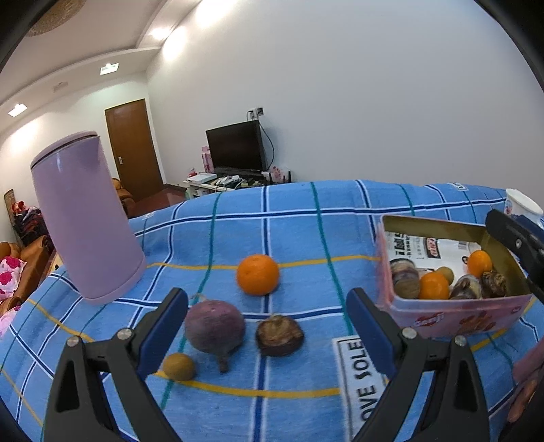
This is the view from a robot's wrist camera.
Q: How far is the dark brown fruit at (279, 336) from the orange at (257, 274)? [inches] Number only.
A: 2.9
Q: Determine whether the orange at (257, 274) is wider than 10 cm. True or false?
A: False
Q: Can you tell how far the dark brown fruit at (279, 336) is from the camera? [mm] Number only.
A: 151
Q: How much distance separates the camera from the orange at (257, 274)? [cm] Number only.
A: 20.9
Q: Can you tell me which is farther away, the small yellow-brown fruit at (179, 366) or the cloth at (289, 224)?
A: cloth
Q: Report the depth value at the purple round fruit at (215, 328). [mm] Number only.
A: 141
